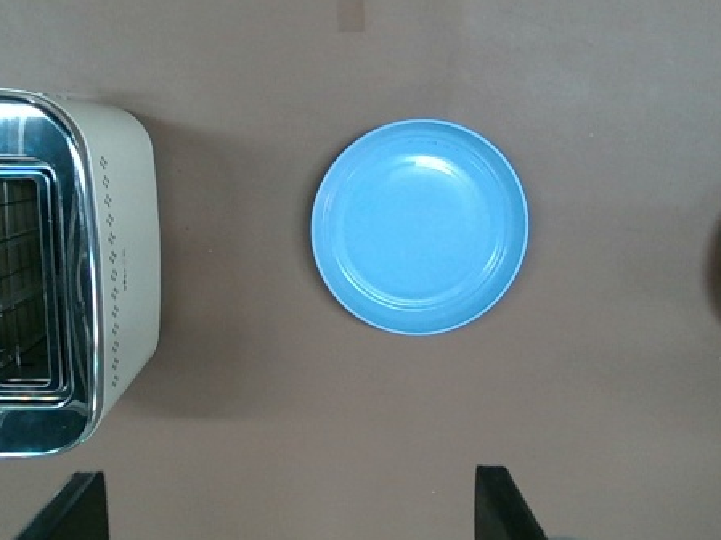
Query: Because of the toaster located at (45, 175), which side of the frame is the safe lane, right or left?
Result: right
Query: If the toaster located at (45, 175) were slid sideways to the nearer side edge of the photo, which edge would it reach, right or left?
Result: left
